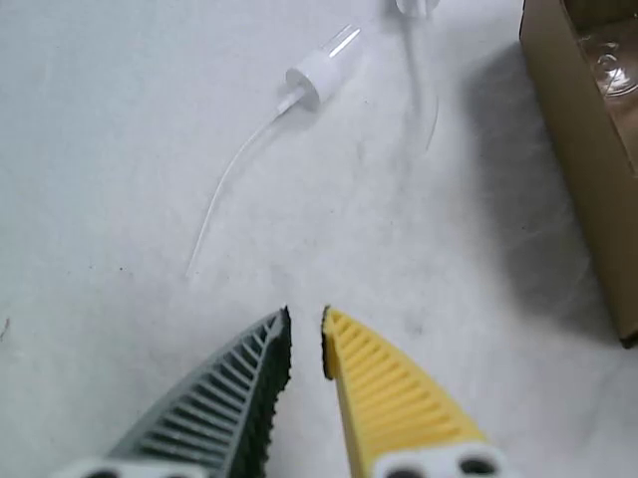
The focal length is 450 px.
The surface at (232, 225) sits 9 inches from the camera.
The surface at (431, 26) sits 10 inches from the camera.
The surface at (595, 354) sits 6 inches from the camera.
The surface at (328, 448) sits 6 inches from the camera.
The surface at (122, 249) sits 9 inches from the camera.
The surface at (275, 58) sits 10 inches from the camera.
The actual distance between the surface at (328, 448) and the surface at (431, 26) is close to 9 inches.
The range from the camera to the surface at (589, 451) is 6 inches.
